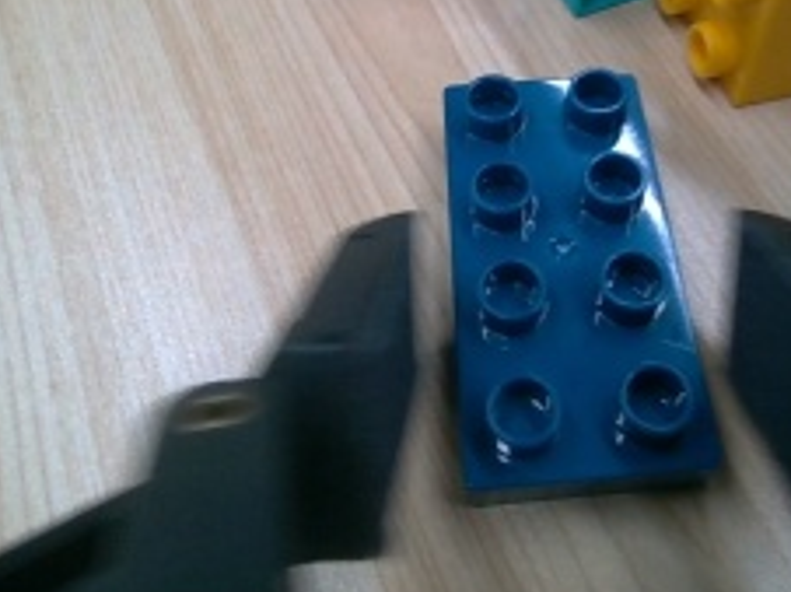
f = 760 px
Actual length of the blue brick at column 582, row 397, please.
about 5.6 centimetres
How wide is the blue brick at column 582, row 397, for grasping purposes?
about 2.7 centimetres
